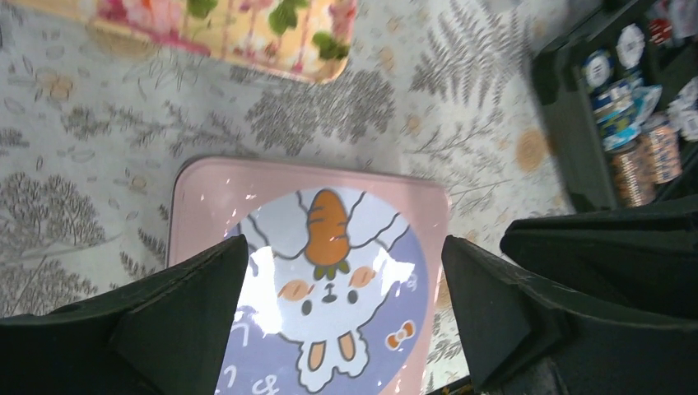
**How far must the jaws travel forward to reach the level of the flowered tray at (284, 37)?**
16 cm

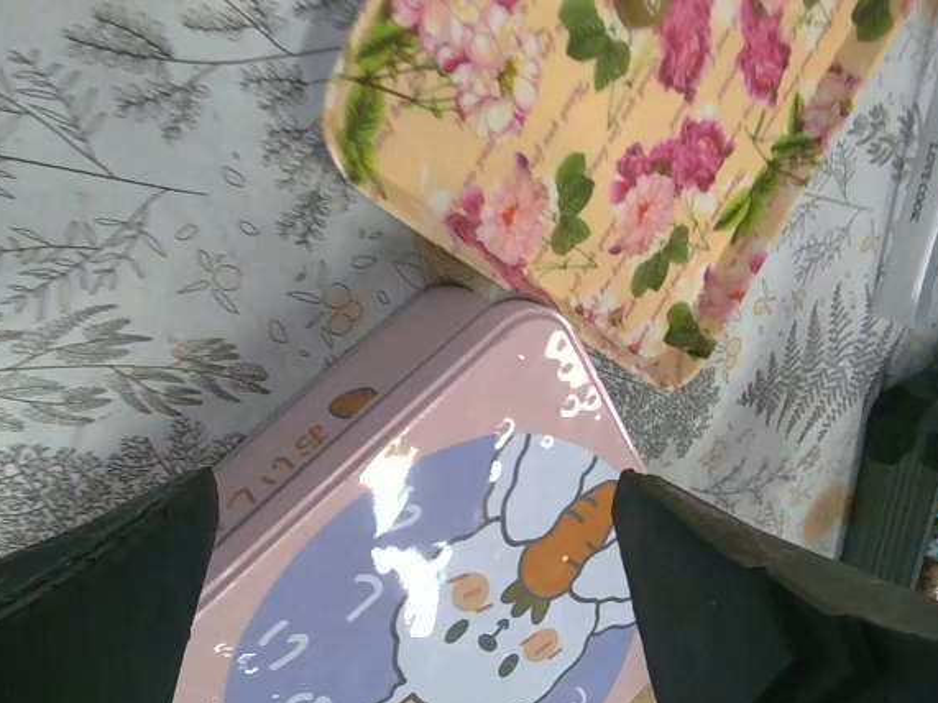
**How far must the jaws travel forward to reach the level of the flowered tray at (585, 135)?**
16 cm

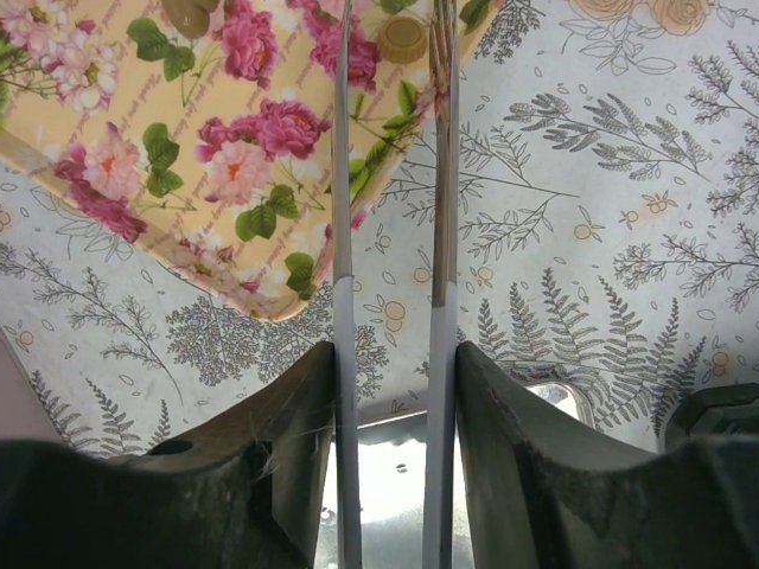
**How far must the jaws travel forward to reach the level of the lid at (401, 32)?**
18 cm

